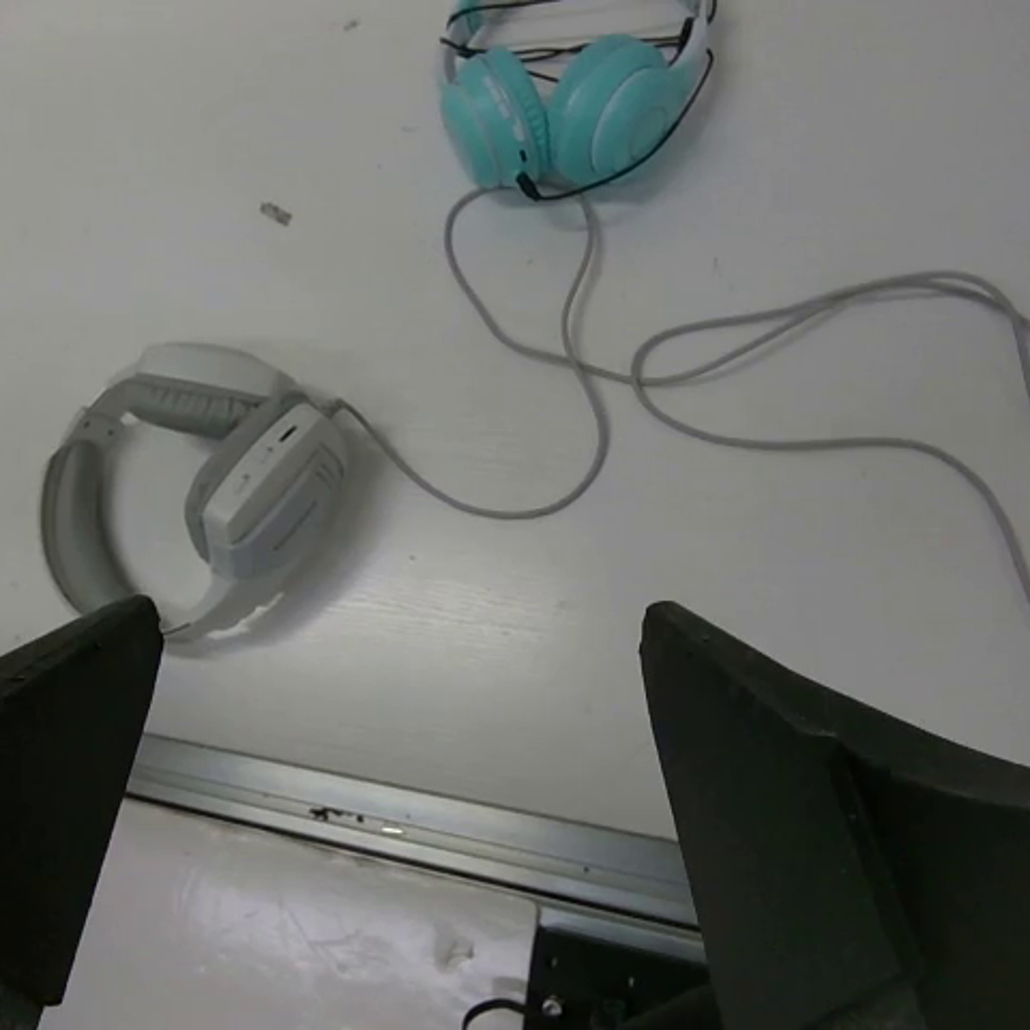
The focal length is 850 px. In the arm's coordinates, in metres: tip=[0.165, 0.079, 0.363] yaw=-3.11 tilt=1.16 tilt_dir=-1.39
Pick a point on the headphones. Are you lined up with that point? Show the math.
Headphones: at (621, 97)
Going straight down, the gripper lands at: (622, 698)
Error right in the picture ~ 0.028 m
Error up in the picture ~ 0.335 m
Picture right, in the arm's axes = (cos(yaw), sin(yaw)) = (cos(-3.11), sin(-3.11)) = (-1.000, -0.032)
Picture up, in the arm's axes = (-sin(yaw), cos(yaw)) = (0.032, -1.000)
Move = error right * picture right + error up * picture up = 0.028 * (-1.000, -0.032) + 0.335 * (0.032, -1.000) = (-0.017, -0.336) m
New position = tip + move = (0.165, 0.079) + (-0.017, -0.336) = (0.148, -0.257) m
Length of the move = sqrt((-0.017)**2 + (-0.336)**2) = 0.336 m
Lined up (within 0.02 m)? 0.336 >= 0.02, so no
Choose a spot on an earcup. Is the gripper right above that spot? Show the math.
Earcup: at (492, 108)
Going straight down, the gripper lands at: (622, 698)
Error right in the picture ~ -0.048 m
Error up in the picture ~ 0.344 m
Picture right, in the arm's axes = (cos(yaw), sin(yaw)) = (cos(-3.11), sin(-3.11)) = (-1.000, -0.032)
Picture up, in the arm's axes = (-sin(yaw), cos(yaw)) = (0.032, -1.000)
Move = error right * picture right + error up * picture up = -0.048 * (-1.000, -0.032) + 0.344 * (0.032, -1.000) = (0.059, -0.342) m
New position = tip + move = (0.165, 0.079) + (0.059, -0.342) = (0.224, -0.263) m
Length of the move = sqrt(0.059**2 + (-0.342)**2) = 0.347 m
Lined up (within 0.02 m)? 0.347 >= 0.02, so no
